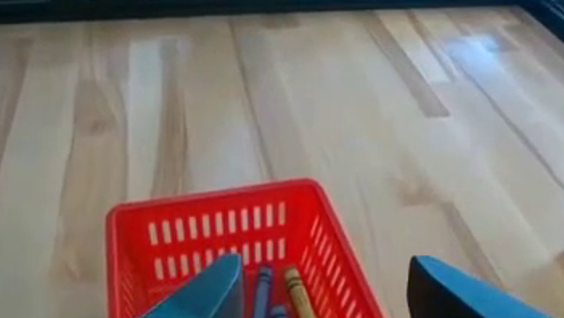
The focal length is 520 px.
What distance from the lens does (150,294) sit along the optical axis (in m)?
0.28

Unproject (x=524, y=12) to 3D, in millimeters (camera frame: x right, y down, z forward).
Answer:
(282, -170, 614)

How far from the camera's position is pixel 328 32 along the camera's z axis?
545 mm

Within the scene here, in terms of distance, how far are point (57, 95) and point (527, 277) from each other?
0.38m

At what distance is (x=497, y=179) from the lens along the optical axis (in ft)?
1.25

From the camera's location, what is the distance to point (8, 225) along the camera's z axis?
32.5cm

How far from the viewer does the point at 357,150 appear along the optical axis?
40.0 centimetres

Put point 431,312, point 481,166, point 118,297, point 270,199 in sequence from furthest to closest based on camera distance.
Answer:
point 481,166
point 270,199
point 118,297
point 431,312

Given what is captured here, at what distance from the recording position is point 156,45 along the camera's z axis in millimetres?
507

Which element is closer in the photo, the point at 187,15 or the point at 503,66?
the point at 503,66

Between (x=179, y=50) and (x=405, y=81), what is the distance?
212 millimetres

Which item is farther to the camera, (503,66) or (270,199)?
(503,66)

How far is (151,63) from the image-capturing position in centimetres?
48.3

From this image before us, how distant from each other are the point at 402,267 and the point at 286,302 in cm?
7.7

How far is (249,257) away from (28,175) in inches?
6.83

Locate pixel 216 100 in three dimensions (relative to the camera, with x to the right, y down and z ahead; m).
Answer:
(-0.055, -0.048, 0.442)

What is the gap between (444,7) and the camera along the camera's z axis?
0.61 m

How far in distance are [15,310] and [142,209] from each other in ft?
0.31

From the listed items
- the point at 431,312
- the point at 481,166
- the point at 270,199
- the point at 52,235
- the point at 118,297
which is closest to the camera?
the point at 431,312

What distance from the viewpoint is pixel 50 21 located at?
1.750 ft

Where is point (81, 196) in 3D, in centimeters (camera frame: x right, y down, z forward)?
(-13.3, 2.5, 34.7)

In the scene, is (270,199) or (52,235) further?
(52,235)

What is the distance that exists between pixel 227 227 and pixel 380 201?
121 mm
